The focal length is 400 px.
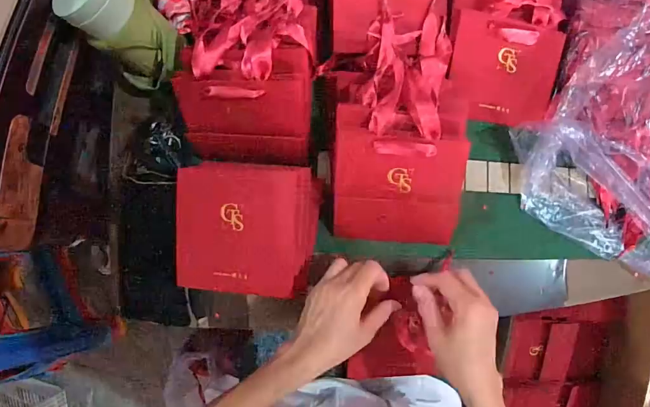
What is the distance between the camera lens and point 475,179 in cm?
46.5

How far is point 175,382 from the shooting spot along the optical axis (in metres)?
0.681

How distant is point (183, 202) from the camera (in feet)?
1.408

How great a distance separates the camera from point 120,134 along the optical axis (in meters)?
0.535

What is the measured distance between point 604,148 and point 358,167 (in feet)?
0.920

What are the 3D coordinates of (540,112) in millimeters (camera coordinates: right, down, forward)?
(283, -119, 453)

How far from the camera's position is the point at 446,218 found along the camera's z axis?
0.430m

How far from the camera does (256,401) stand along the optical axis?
0.354m

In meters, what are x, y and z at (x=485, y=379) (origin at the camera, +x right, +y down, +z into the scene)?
(0.148, 0.165, 0.320)

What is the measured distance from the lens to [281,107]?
40.9 centimetres

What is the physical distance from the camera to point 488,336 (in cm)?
33.6

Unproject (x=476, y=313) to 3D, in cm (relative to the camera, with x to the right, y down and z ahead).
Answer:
(13.8, 10.2, 33.3)

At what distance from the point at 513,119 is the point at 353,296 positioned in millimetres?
310

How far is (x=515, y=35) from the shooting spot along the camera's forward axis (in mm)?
399
